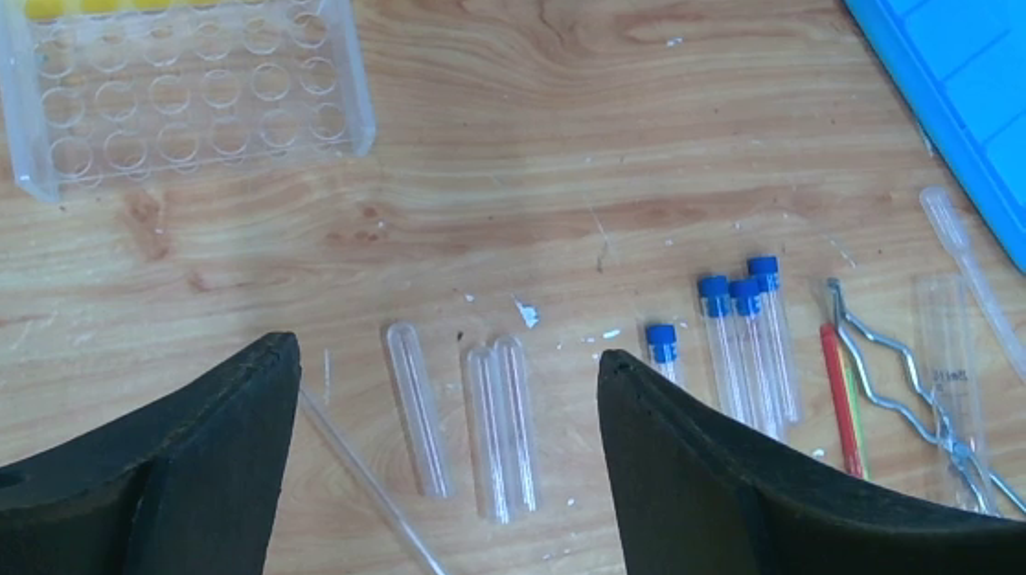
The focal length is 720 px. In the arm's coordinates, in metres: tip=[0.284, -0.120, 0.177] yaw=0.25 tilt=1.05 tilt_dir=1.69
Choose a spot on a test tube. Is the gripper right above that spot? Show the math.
Test tube: pixel (765, 269)
Where the gripper would land: (364, 370)
Gap right in the image ≈ 0.192 m
Gap up in the image ≈ 0.054 m
Image right, in the arm's axes = (cos(yaw), sin(yaw)) = (cos(0.25), sin(0.25)) = (0.969, 0.247)
Image up, in the arm's axes = (-sin(yaw), cos(yaw)) = (-0.247, 0.969)
Move = gap right × image right + gap up × image up = 0.192 × (0.969, 0.247) + 0.054 × (-0.247, 0.969) = (0.173, 0.100) m
New position = tip + move = (0.284, -0.120) + (0.173, 0.100) = (0.457, -0.020) m
Length of the move = √(0.173² + 0.100²) = 0.200 m
Lined up (within 0.02 m)? 0.200 ≥ 0.02, so no
